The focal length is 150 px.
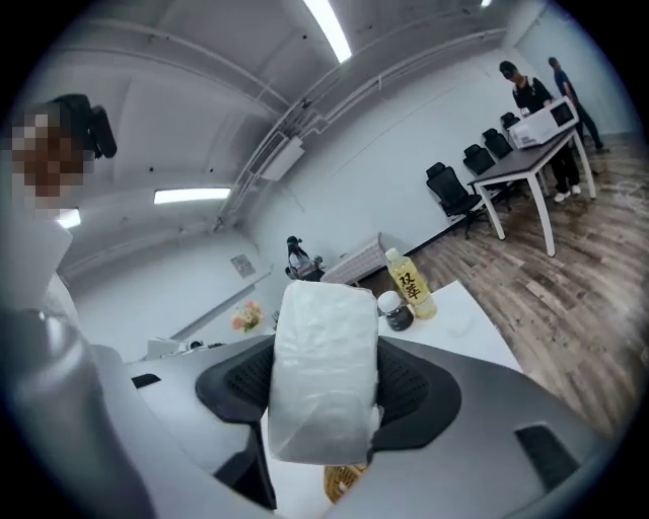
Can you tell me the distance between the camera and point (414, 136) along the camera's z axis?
1.902 metres

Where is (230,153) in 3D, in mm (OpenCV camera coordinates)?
(-1568, -1800, 2015)

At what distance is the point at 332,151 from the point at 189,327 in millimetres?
3890

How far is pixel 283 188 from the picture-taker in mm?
3012

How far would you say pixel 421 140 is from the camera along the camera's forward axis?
1.884 meters

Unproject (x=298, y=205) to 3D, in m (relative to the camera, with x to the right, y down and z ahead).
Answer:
(-0.533, -1.149, 3.023)

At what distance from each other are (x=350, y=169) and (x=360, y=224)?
1007mm

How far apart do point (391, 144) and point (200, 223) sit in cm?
371.0

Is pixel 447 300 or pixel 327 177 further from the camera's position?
pixel 327 177

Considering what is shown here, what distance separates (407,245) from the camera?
101.12 inches

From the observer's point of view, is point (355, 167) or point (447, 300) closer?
point (447, 300)

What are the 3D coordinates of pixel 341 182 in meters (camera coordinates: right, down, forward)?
(0.302, -1.420, 2.598)

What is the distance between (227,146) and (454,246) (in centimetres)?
372.9

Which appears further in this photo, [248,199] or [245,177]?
[248,199]

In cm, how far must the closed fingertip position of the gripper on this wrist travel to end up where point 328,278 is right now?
206.0

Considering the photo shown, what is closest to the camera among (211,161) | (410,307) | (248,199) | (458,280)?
(410,307)

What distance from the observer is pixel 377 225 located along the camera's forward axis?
8.640 feet

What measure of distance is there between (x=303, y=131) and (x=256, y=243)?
9.134 ft

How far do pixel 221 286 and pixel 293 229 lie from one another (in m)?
1.868

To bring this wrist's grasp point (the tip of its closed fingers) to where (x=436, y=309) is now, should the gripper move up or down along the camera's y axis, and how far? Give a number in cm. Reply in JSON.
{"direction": "down", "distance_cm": 7.4}

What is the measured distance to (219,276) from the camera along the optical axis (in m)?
2.678

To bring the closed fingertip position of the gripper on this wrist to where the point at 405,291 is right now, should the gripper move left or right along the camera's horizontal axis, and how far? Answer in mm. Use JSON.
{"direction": "right", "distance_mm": 205}

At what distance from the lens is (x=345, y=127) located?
2.211 meters

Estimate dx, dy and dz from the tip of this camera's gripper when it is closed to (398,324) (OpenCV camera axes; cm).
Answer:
(20.2, 11.7, 26.2)

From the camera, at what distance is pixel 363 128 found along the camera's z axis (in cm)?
212.6

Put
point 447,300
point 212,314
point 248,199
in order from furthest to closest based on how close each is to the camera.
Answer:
1. point 248,199
2. point 212,314
3. point 447,300

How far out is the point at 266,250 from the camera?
370.1cm
